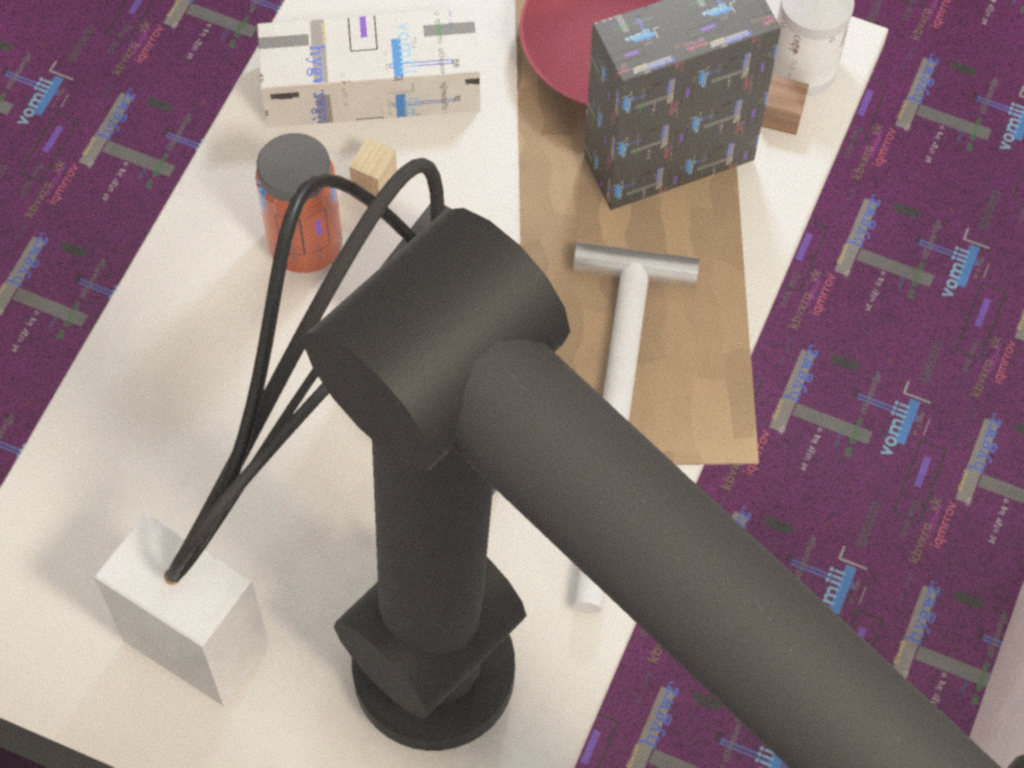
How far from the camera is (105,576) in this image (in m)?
1.661

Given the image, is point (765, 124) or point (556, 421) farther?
point (765, 124)

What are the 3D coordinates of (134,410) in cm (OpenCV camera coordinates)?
(-32.8, 2.3, 188.9)

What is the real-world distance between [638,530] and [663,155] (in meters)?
0.830

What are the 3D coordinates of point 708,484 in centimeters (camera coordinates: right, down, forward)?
(24.7, 12.6, 272.7)

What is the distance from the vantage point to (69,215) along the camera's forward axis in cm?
289.3

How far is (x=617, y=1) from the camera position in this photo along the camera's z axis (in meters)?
2.072

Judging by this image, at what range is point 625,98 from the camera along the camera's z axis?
1817 millimetres

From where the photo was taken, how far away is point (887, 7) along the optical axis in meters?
3.052

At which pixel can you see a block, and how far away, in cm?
(784,105), 199.1 cm

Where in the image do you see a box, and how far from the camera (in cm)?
(369, 67), 197.0 cm

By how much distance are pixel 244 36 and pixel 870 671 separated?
206.5 cm

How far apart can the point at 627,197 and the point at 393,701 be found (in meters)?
0.522

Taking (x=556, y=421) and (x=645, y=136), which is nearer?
(x=556, y=421)

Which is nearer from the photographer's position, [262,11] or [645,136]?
[645,136]

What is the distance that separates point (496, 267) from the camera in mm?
1177

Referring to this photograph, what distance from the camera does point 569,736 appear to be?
176.2cm

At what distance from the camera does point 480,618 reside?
1636 mm

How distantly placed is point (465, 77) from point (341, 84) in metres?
0.113
